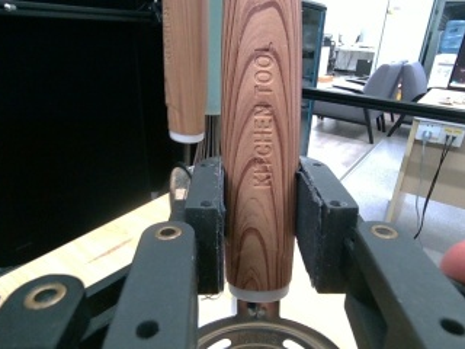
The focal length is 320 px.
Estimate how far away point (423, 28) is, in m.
3.876
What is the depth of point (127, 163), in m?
1.388
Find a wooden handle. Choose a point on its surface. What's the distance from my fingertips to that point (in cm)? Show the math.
Where the fingertips would meet: at (265, 192), depth: about 11.2 cm
Wooden handle: at (260, 31), depth: about 8.4 cm
Forward = object depth - fingertip depth = 8.4 - 11.2 = -2.8 cm
Right of the fingertips: about -0.3 cm
Down from the fingertips: about -4.5 cm
Distance = sqrt(forward^2 + right^2 + down^2) = sqrt((-2.8)^2 + (-0.3)^2 + (-4.5)^2) = 5.3 cm
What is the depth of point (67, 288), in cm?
5.9
